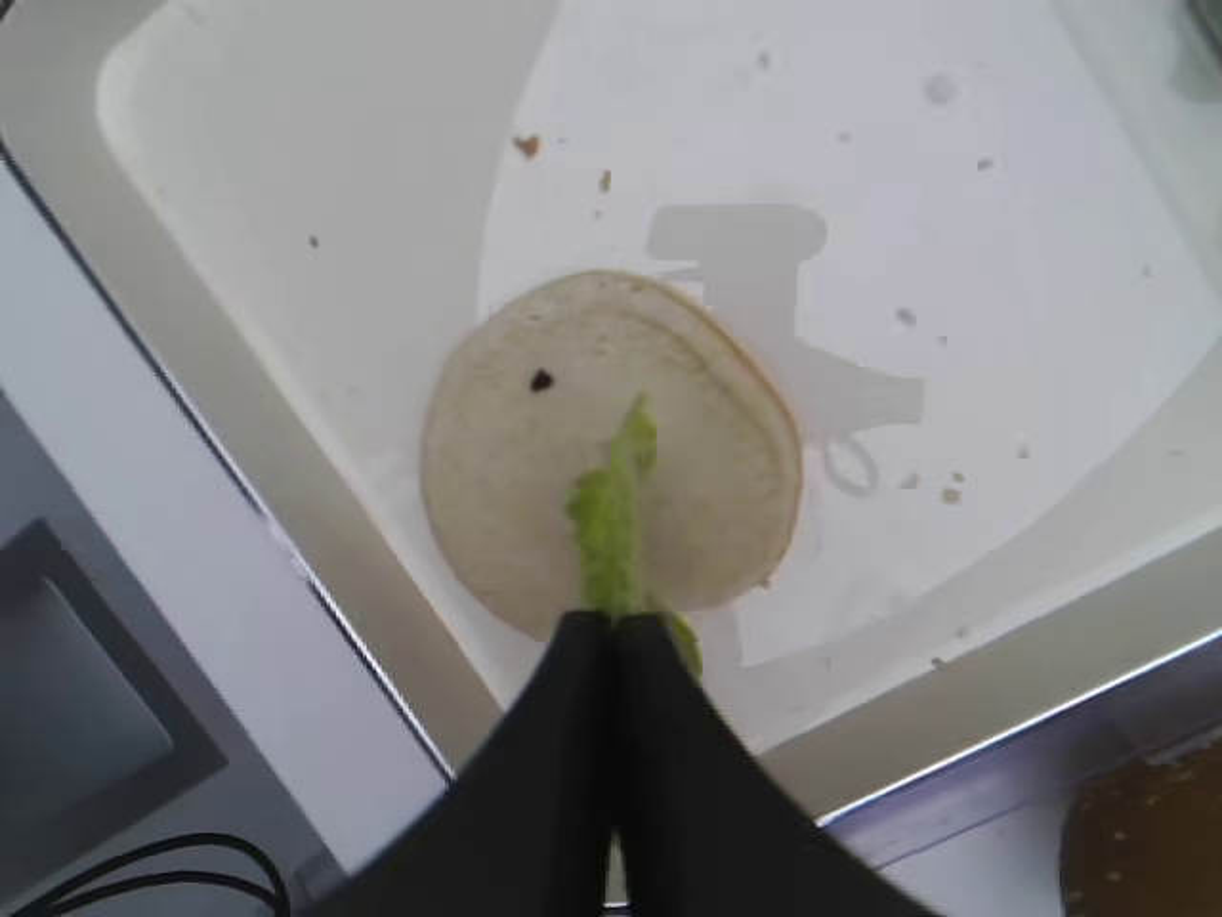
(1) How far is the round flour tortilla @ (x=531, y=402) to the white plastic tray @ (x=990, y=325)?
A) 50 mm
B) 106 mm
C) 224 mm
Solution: B
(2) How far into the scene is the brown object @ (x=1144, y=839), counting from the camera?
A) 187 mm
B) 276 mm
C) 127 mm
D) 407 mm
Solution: A
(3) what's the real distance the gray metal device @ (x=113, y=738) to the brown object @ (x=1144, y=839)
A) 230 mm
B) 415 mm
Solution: B
